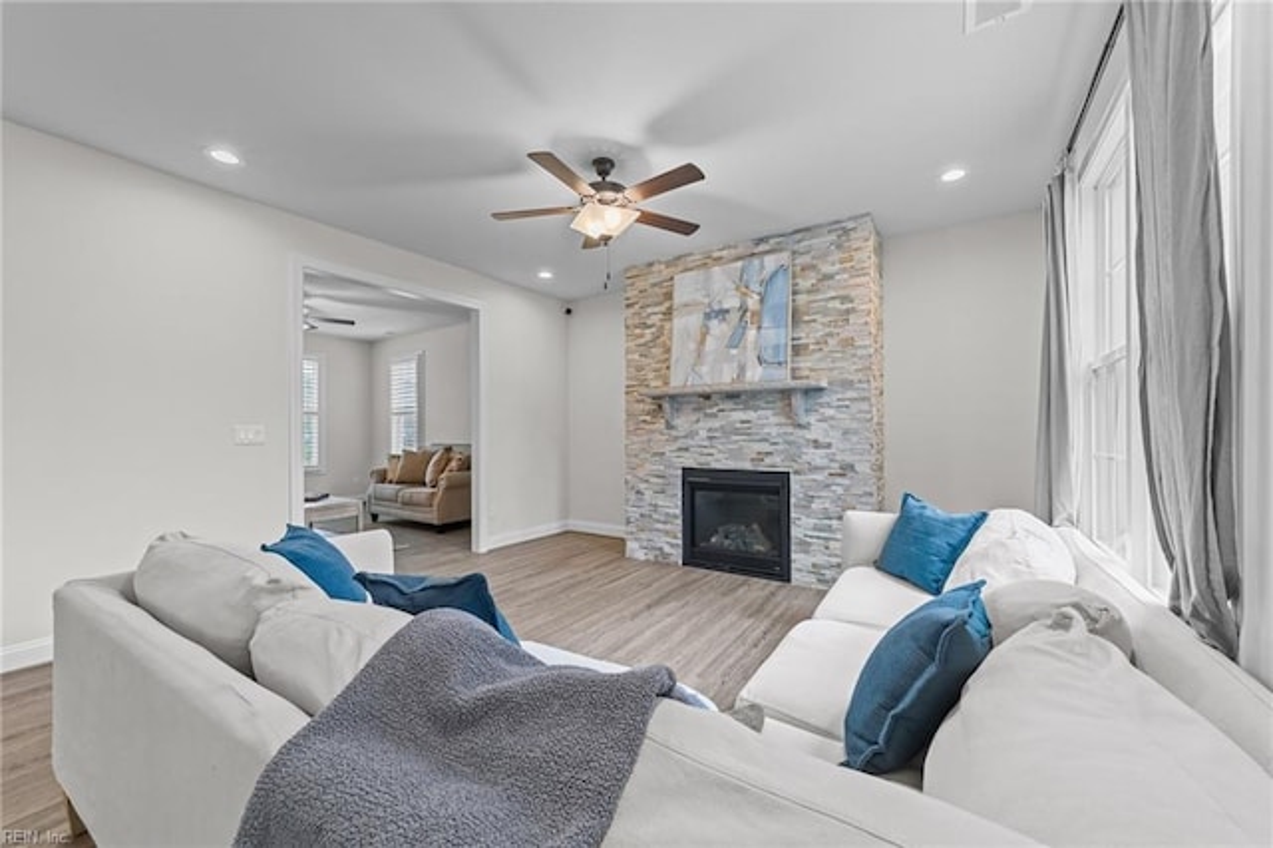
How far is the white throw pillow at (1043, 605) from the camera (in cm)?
111.2
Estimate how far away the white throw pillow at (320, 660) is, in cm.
91.0
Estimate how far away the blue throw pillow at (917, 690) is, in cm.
99.9
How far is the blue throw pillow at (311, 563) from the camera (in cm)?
153.9
